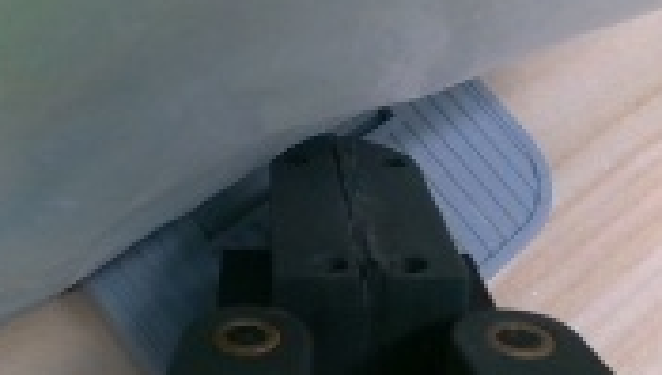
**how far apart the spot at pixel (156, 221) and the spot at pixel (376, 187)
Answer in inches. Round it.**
1 in.

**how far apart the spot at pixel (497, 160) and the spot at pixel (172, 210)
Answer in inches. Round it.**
2 in.

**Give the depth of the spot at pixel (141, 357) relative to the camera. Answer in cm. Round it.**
10 cm.

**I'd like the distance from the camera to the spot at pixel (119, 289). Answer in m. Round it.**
0.10 m.

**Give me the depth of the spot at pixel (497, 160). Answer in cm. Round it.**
12 cm.

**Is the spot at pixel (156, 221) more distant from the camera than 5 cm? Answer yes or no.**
Yes.

